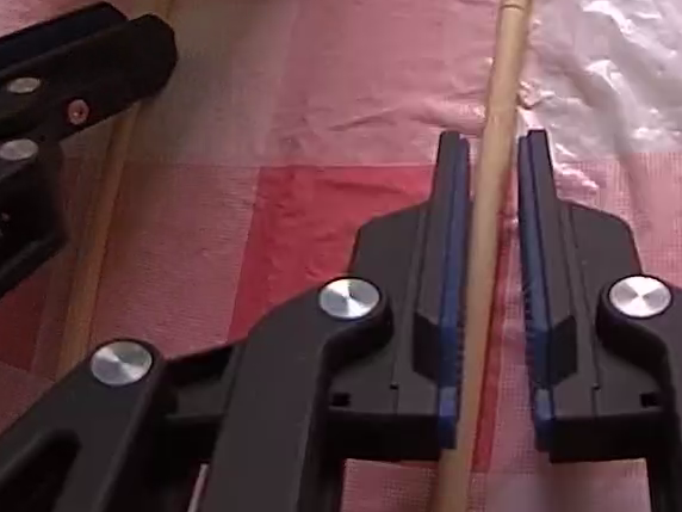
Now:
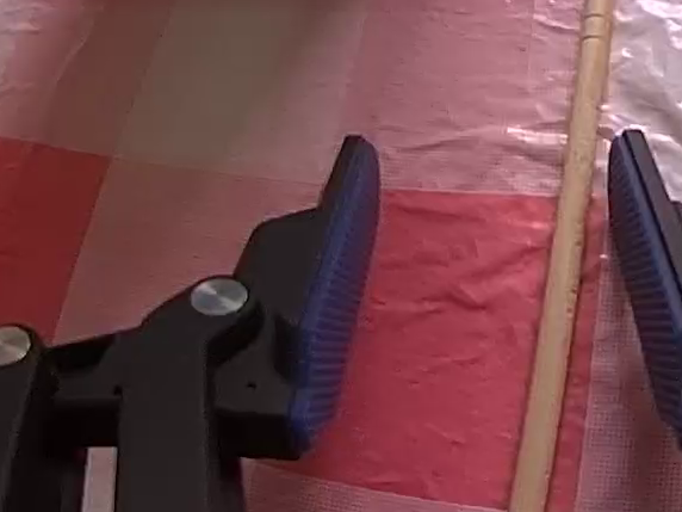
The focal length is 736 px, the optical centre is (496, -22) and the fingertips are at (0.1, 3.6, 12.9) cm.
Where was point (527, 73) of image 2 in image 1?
[444, 47]
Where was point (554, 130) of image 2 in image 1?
[468, 100]
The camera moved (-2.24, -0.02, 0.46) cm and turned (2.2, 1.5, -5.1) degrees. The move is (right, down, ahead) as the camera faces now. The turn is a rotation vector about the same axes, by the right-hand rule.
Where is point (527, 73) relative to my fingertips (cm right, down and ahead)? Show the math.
In image 1: (444, 47)
Lens distortion: small
Without the rotation = (444, 47) rotated by (-2.2, -1.5, 5.1) degrees = (417, 70)
Parallax in x = 417 - 527 = -110 px
Pixels from centre = 417 - 496 = -79 px
Depth = (focal length * move right - pixels from centre * move ahead) / parallax = (736 * (-2.24) - (-79) * 0.46) / (-110) = (-1648.64 - (-36.34)) / (-110) = -1612.3 / (-110) = 14.7 cm
Right of the camera = (x - centre x) * depth / focal length = (527 - 496) * 14.7 / 736 = 0.6 cm
Down from the camera = (y - centre y) * depth / focal length = (73 - (-22)) * 14.7 / 736 = 1.9 cm
From the fingertips = (right, down, depth) - fingertips = (0.6, 1.9, 14.7) - (0.1, 3.6, 12.9) = (0.5, -1.7, 1.8) cm
If I closed now, would that point be between the fingertips? no
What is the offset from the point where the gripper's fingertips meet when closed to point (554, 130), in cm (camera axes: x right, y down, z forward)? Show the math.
In image 1: (468, 100)
Lens distortion: small
Without the rotation = (468, 100) rotated by (-2.2, -1.5, 5.1) degrees = (436, 126)
Parallax in x = 436 - 554 = -118 px
Pixels from centre = 436 - 496 = -60 px
Depth = (focal length * move right - pixels from centre * move ahead) / parallax = (736 * (-2.24) - (-60) * 0.46) / (-118) = (-1648.64 - (-27.6)) / (-118) = -1621.04 / (-118) = 13.7 cm
Right of the camera = (x - centre x) * depth / focal length = (554 - 496) * 13.7 / 736 = 1.1 cm
Down from the camera = (y - centre y) * depth / focal length = (130 - (-22)) * 13.7 / 736 = 2.8 cm
From the fingertips = (right, down, depth) - fingertips = (1.1, 2.8, 13.7) - (0.1, 3.6, 12.9) = (1.0, -0.8, 0.8) cm
If I closed now, would that point be between the fingertips? maybe
